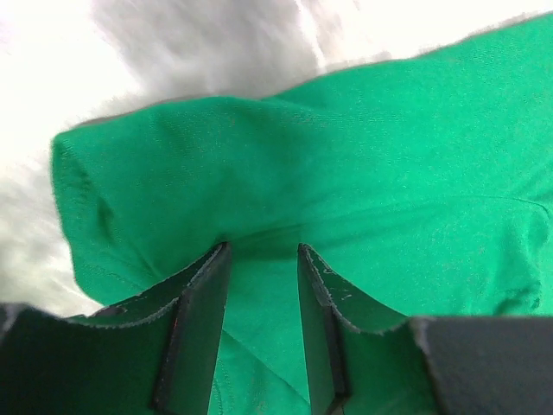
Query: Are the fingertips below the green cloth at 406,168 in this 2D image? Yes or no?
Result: Yes.
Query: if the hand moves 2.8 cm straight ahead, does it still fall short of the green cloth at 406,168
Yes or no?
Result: yes
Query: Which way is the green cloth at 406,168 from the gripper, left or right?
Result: The green cloth at 406,168 is positioned to the gripper's right.
